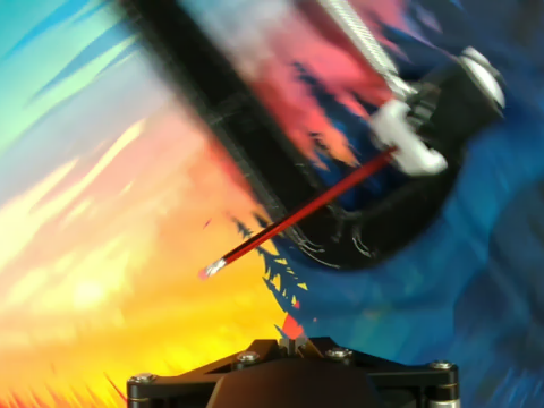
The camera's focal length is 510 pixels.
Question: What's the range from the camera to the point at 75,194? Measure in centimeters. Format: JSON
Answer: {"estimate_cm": 37.7}

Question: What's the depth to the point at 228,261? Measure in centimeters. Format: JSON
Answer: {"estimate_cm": 37.7}

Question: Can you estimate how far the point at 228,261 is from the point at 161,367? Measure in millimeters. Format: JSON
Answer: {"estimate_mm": 92}

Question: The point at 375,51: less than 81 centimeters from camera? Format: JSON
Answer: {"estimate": true}

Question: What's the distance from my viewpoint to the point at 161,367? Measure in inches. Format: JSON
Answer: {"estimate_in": 15.0}

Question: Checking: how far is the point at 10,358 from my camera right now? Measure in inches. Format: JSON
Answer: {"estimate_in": 15.0}

